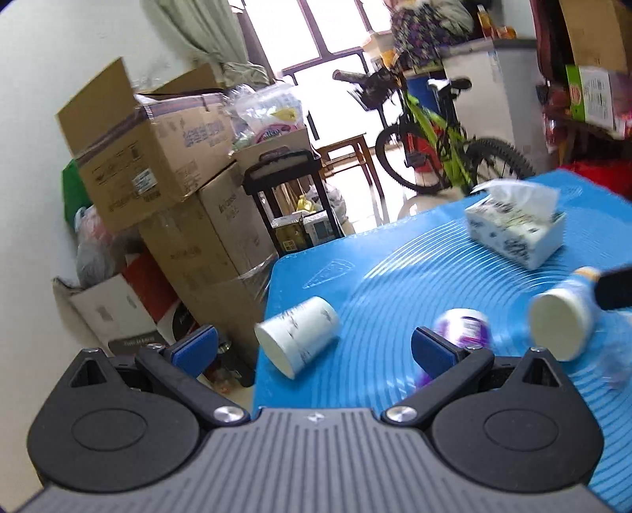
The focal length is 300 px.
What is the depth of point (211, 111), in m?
0.74
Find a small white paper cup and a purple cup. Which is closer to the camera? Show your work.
Small white paper cup: pixel (297, 339), depth ≈ 29.4 cm
Purple cup: pixel (462, 328), depth ≈ 21.3 cm
Comparison: 21.3 < 29.4
Closer to the camera: purple cup
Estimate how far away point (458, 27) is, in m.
1.17
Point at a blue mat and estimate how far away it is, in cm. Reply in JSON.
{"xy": [395, 284], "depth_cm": 38.5}
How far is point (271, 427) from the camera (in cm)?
5.4
